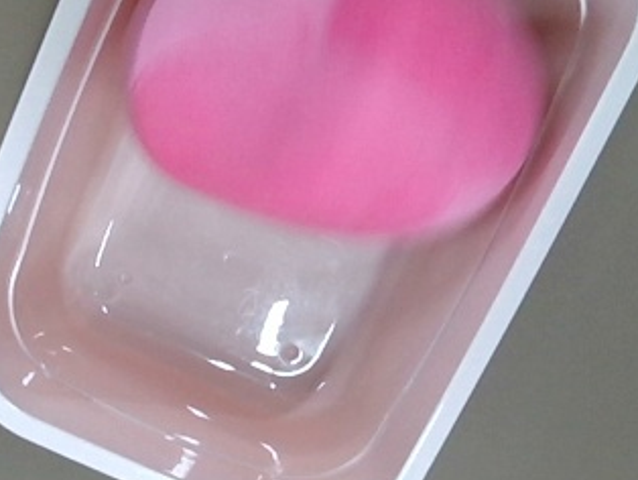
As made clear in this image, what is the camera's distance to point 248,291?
0.48 metres

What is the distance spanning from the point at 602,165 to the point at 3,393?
1.217 feet

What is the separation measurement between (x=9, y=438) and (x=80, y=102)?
23.5 centimetres

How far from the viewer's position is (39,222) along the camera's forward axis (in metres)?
0.40

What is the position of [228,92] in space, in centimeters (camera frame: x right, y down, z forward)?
(-4.1, -6.4, 35.5)

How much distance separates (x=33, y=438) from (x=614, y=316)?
0.36m

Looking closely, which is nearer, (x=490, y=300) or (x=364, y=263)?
(x=490, y=300)

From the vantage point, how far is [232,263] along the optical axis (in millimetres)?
474

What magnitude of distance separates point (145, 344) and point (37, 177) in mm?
146

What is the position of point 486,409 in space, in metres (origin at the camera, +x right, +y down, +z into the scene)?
(0.108, 0.110, 0.511)

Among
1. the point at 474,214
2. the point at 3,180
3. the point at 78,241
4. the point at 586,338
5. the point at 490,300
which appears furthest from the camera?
the point at 586,338

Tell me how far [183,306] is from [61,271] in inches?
2.98

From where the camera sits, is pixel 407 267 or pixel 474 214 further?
pixel 407 267

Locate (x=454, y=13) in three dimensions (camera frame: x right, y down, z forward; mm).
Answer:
(57, -96, 356)

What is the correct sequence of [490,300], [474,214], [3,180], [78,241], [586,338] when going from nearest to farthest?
[3,180] → [490,300] → [474,214] → [78,241] → [586,338]

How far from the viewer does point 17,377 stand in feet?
1.16

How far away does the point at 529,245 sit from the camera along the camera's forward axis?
0.35 metres

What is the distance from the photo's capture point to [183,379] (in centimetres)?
46.0

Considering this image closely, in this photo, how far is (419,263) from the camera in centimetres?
47.0

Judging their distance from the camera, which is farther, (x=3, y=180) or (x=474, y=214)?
(x=474, y=214)

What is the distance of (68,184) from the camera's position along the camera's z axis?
0.43 metres

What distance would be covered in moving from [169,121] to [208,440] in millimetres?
167

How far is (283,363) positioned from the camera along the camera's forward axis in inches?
18.97
